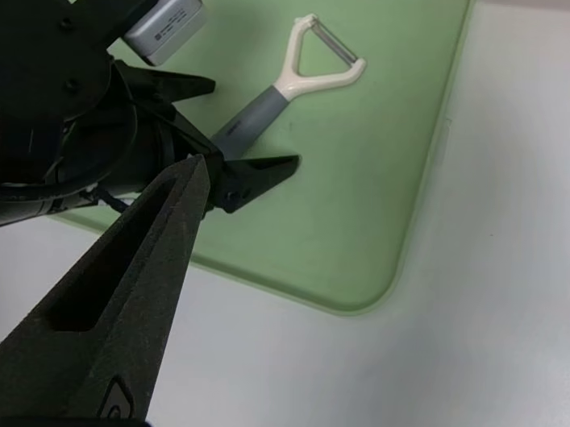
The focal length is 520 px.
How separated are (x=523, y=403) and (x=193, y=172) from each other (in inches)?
9.99

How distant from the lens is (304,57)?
380mm

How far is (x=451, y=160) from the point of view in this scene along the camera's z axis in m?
0.323

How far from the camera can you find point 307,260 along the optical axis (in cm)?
35.3

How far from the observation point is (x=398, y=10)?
35.5 centimetres

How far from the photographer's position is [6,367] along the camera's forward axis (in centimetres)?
7.4

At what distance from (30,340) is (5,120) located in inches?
5.83

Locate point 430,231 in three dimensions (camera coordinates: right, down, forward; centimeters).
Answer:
(9.2, 1.2, 32.2)

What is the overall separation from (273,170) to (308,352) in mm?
120

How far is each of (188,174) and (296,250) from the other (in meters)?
0.245

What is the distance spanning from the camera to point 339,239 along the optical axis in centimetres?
34.5

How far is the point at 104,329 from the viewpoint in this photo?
0.259ft

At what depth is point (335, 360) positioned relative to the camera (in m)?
0.334

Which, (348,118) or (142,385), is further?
(348,118)

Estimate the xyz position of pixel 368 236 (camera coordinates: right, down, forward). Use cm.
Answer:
(5.5, 1.5, 33.7)

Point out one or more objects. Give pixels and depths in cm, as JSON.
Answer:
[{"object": "peeler", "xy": [286, 89], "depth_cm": 35.9}, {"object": "green tray", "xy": [356, 239], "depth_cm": 34.0}]

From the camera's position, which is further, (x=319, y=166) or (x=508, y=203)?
(x=319, y=166)

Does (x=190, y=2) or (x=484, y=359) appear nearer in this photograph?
(x=190, y=2)
